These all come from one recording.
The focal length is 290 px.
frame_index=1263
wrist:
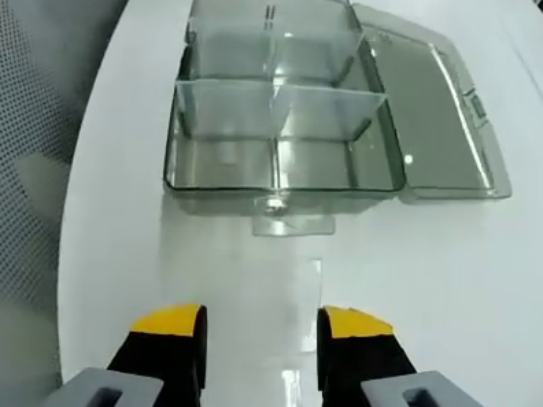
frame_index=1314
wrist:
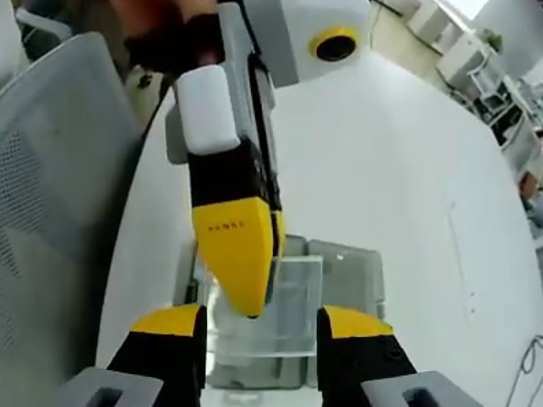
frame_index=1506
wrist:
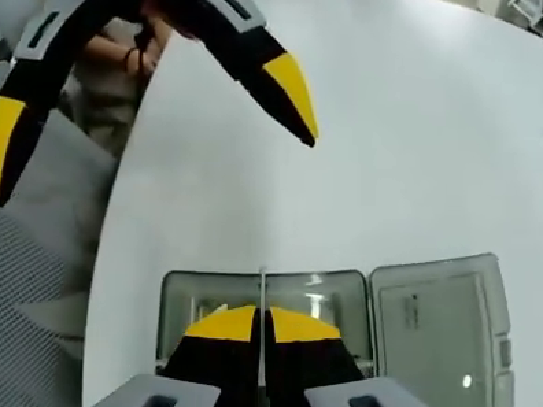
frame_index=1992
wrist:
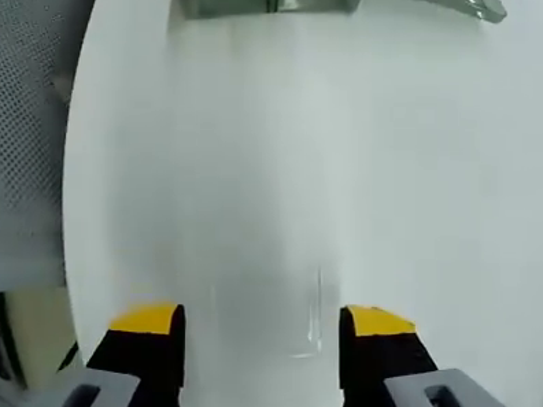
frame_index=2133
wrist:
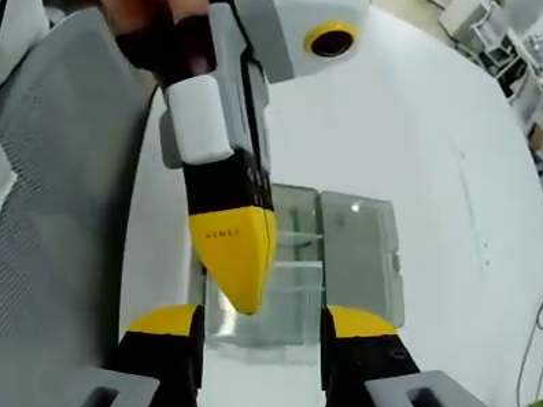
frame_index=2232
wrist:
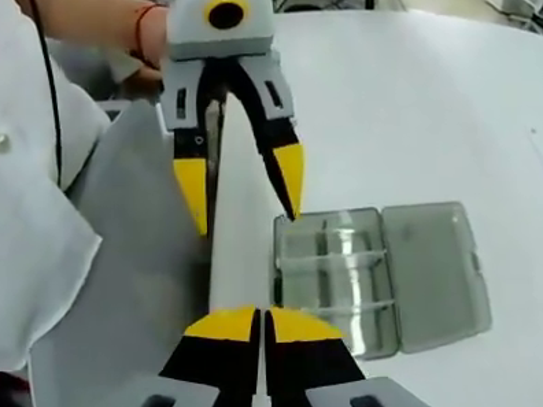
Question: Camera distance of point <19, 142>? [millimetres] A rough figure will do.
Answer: Estimated at 150 millimeters.

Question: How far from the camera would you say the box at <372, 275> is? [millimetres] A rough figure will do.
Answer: About 306 millimeters from the camera.

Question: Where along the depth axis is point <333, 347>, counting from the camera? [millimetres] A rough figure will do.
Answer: Close to 80 millimeters.

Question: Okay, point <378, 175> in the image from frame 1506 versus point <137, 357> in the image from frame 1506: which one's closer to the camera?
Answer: It looks like point <137, 357> in the image from frame 1506 is nearer.

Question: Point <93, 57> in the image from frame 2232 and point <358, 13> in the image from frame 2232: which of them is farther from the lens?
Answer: Point <93, 57> in the image from frame 2232 is more distant.

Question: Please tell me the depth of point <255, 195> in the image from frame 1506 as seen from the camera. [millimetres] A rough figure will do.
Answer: Its depth is about 232 millimeters.

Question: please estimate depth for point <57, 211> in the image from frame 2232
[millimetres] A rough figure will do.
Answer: Around 182 millimeters.

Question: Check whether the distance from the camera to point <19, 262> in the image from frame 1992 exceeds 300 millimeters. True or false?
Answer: false

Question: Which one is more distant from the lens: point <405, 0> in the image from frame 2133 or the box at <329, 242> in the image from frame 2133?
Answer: Probably point <405, 0> in the image from frame 2133.

